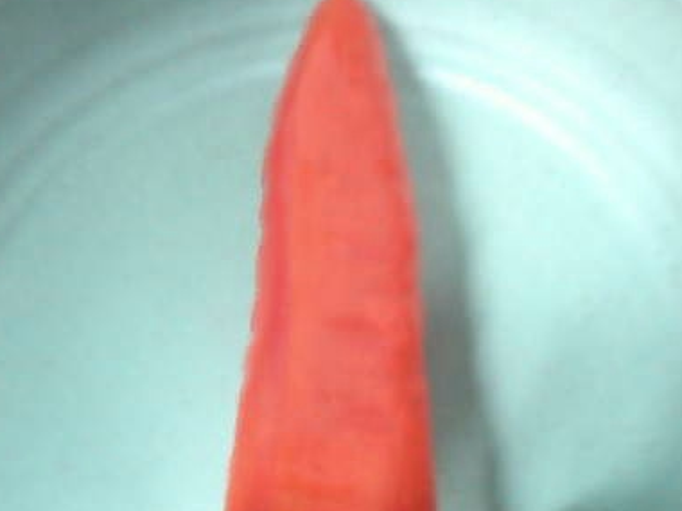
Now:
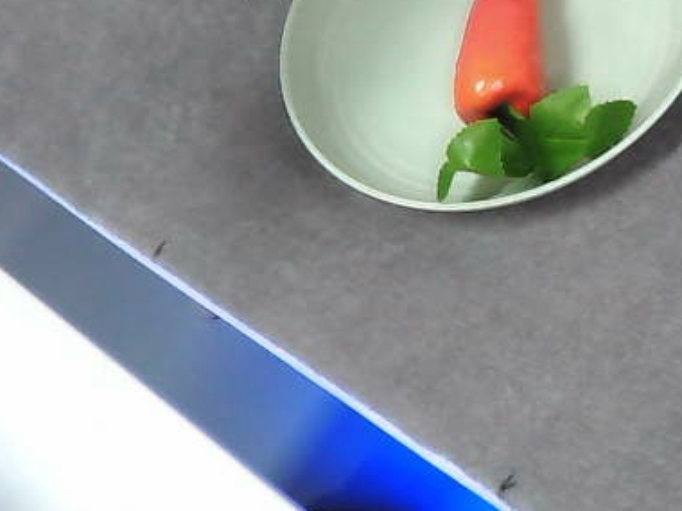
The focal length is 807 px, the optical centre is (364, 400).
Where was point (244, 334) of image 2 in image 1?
out of view
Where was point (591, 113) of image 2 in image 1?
out of view
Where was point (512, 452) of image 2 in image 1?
out of view
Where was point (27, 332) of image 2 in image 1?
out of view
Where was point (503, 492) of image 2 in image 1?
out of view
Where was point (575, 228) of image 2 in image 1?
out of view
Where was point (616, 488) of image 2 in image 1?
out of view
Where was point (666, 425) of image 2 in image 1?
out of view
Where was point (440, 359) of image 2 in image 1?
out of view
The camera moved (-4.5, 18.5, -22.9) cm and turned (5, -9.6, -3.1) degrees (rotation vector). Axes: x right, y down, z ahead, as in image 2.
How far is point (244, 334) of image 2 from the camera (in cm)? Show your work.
In image 1: out of view, so can't triangulate
Depth ≈ 39.3 cm
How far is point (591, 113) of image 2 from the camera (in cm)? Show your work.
In image 1: out of view, so can't triangulate
Depth ≈ 31.6 cm
